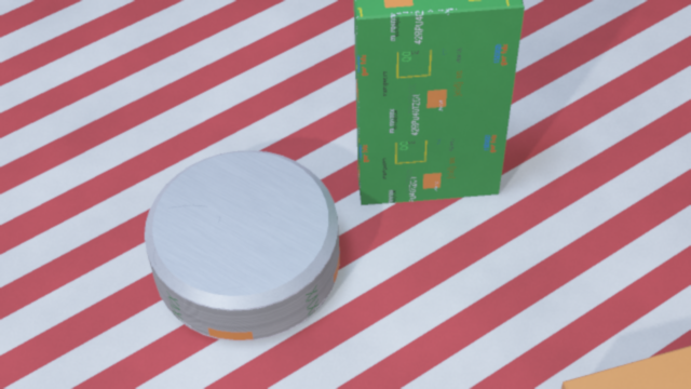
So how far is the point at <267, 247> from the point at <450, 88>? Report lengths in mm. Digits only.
104
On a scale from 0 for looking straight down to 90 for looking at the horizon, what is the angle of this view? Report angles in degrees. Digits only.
37
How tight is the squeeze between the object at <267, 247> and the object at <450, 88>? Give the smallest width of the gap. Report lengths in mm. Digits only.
19
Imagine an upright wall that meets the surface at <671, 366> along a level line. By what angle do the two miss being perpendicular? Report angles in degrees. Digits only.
0
